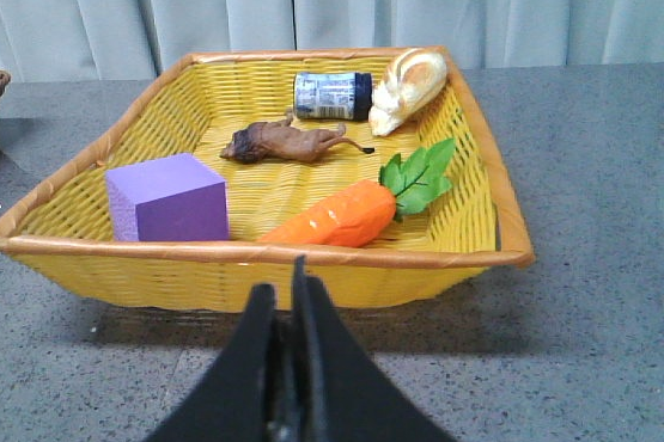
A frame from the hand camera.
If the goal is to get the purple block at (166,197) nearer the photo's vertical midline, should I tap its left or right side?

left

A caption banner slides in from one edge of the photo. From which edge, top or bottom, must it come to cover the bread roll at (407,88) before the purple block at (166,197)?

top

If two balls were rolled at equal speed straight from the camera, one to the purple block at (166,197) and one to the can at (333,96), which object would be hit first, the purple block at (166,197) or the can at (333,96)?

the purple block

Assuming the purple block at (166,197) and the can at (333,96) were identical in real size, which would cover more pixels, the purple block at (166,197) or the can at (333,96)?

the purple block

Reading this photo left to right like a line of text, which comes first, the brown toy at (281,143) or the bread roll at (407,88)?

the brown toy

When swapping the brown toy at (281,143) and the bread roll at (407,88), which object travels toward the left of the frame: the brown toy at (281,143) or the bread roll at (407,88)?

the bread roll

